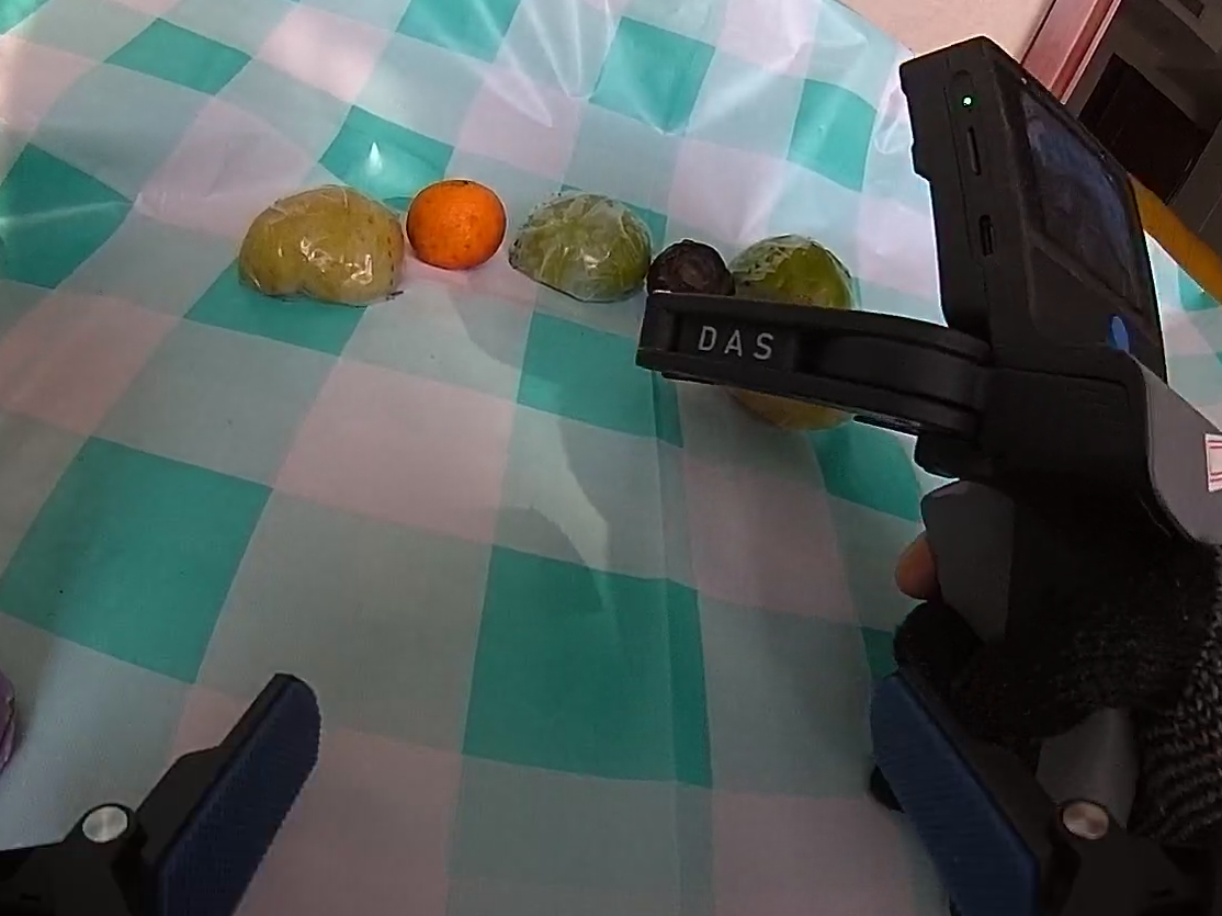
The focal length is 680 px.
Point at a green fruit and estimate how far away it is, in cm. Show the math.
Location: (585, 247)
Edge pixels: (527, 220), (646, 271)
Size in pixels = sqrt((646 - 527)^2 + (271 - 220)^2) = 129 px
Actual size ≈ 5.3 cm
Distance from the camera = focal length * actual size / size in pixels = 680 * 5.3 / 129 = 27.9 cm
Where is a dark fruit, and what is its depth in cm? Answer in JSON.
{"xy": [688, 267], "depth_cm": 27.1}
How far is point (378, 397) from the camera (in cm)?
19.0
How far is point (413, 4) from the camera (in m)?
0.28
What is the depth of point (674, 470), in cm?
21.4
